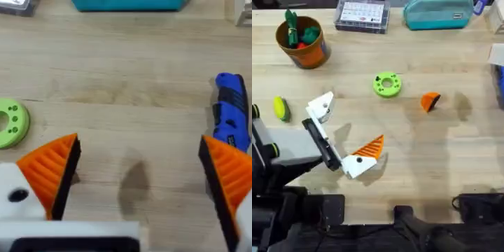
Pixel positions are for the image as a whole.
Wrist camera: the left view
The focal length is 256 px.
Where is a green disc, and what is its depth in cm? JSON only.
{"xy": [1, 122], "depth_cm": 44.7}
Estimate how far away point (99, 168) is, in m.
0.416
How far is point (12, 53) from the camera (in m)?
0.495
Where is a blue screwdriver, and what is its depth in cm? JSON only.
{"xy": [231, 111], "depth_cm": 39.3}
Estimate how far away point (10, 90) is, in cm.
47.0
